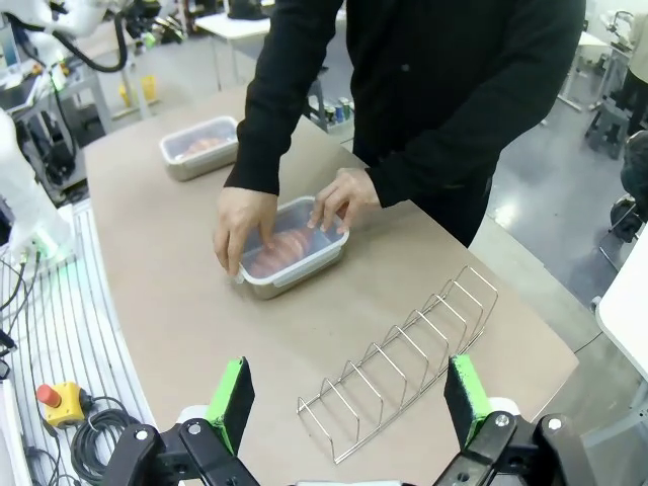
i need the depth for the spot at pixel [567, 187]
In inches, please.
about 86 inches
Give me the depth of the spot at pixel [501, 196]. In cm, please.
about 210 centimetres
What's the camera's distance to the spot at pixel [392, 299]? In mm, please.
about 575 millimetres
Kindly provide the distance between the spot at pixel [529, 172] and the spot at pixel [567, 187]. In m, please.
about 0.31 metres
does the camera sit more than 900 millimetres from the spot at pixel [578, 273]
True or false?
true
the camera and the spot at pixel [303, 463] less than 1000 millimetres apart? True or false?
true
